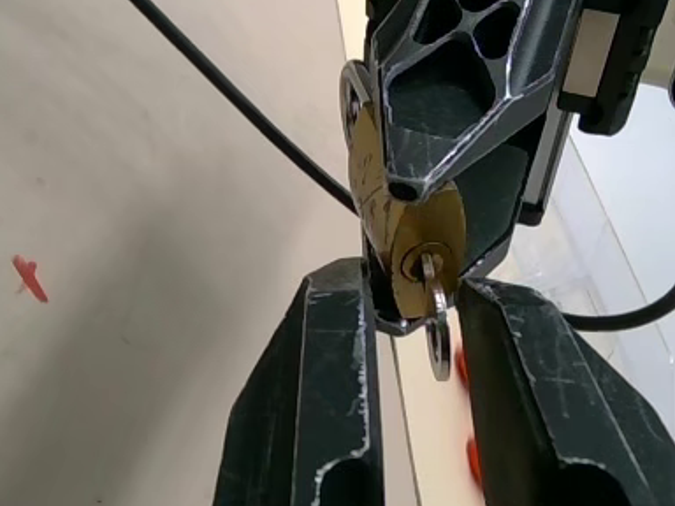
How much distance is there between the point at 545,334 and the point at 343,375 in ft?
0.08

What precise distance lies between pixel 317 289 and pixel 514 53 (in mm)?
48

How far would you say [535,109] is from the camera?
0.11 meters

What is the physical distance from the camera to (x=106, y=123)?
262mm

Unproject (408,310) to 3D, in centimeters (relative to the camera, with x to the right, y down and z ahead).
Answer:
(1.1, 0.8, 10.3)

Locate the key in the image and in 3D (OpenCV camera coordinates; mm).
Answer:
(436,322), at (14, 10, 98)

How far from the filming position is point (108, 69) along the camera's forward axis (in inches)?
10.71

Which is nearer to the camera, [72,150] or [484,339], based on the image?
[484,339]

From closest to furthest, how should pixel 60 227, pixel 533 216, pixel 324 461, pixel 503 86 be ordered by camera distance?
1. pixel 324 461
2. pixel 503 86
3. pixel 533 216
4. pixel 60 227

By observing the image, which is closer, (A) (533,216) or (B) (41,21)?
(A) (533,216)

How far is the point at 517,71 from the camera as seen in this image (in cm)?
10.2

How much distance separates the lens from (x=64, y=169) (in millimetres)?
238

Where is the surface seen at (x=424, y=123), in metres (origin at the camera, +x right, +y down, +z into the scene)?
(0.012, -0.018, 0.095)

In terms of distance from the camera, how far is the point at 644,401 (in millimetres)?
70

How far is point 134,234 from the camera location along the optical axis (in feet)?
0.83

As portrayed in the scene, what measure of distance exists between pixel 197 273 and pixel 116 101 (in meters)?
0.07

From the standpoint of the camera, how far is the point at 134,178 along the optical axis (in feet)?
0.86

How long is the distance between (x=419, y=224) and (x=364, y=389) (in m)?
0.03
